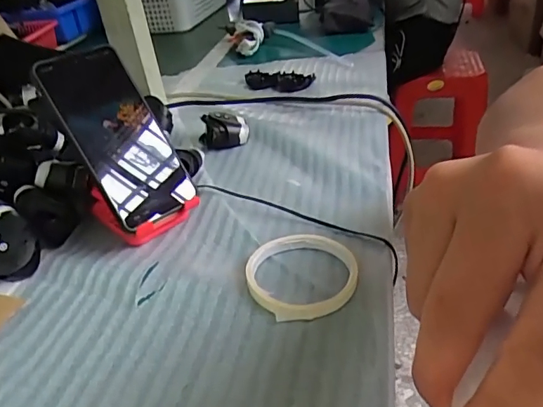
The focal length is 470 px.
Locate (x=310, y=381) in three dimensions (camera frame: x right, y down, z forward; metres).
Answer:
(0.024, 0.113, 0.296)

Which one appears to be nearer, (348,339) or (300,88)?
(348,339)

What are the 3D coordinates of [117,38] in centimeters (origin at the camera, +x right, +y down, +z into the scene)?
(-19.7, -21.2, 60.0)

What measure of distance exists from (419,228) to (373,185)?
1.040 ft

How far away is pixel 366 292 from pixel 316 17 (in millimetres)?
856

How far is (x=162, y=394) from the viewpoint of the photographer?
11.77 inches

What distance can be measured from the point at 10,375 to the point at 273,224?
0.237m

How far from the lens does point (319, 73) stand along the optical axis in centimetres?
76.4

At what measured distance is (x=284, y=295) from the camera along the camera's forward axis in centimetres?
36.2

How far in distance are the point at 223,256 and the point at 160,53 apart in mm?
947

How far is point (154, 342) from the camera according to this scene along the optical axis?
33.3cm

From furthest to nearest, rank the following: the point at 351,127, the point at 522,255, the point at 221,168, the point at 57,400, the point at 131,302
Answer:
the point at 351,127, the point at 221,168, the point at 131,302, the point at 57,400, the point at 522,255

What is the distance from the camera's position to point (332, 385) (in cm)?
29.4

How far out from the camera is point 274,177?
19.73 inches

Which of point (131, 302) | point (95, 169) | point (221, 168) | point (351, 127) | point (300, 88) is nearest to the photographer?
point (131, 302)

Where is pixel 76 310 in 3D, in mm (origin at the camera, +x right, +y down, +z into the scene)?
(-153, 84, 368)

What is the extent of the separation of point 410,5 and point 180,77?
2.756 ft

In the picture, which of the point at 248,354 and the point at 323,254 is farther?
the point at 323,254

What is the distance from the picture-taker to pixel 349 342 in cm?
32.1

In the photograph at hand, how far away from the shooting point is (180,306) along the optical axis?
0.356 meters

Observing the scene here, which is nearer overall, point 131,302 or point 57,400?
point 57,400

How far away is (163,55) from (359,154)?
86.7cm

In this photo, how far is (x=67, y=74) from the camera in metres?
0.404
